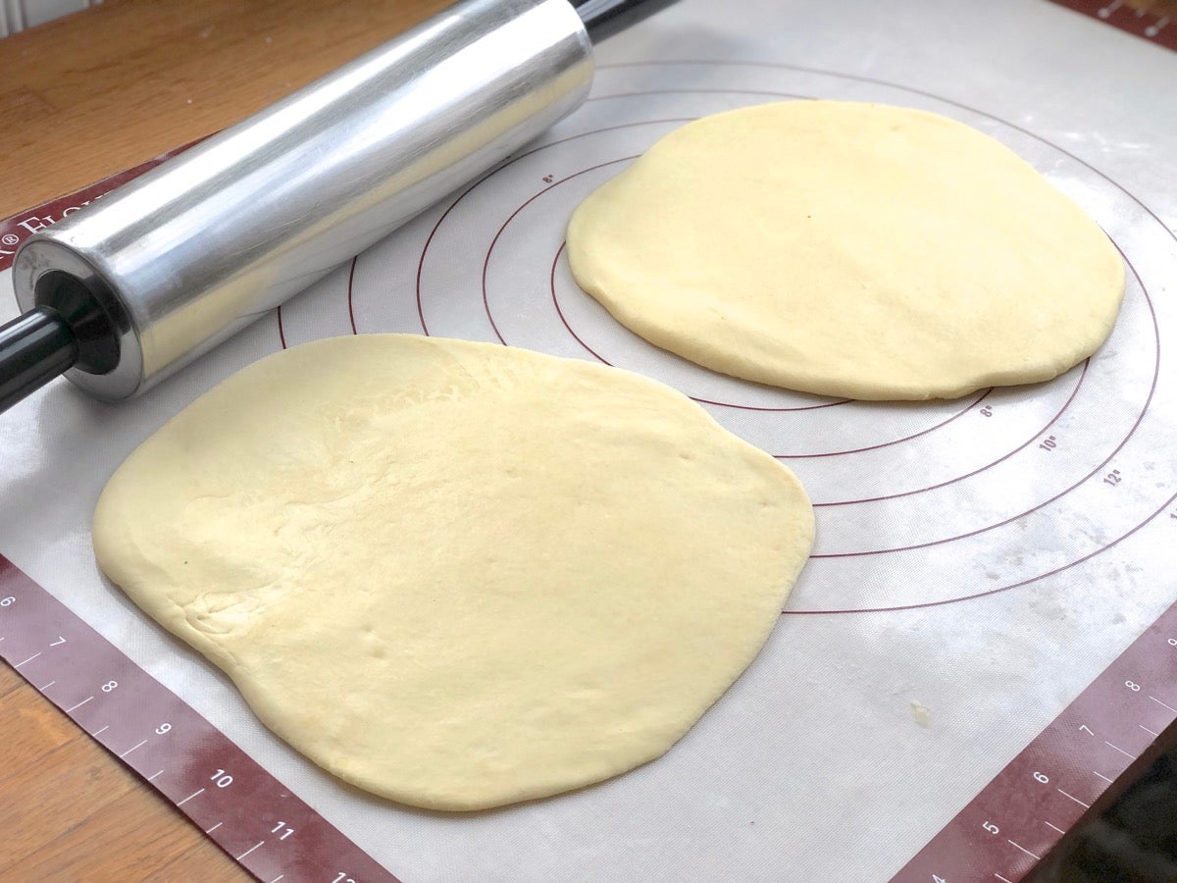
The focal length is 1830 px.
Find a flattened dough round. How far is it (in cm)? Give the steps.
Location: (459, 558)
Edge pixels: (94, 523), (783, 594)
Span in pixels = √((783 − 94)² + (594 − 523)²) = 693 px
Actual span ≈ 23.8 cm
Depth = focal length × actual span ÷ span in pixels = 1830 × 23.8 ÷ 693 = 62.8 cm
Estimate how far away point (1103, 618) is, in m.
0.640
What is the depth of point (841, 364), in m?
0.714
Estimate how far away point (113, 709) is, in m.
0.593
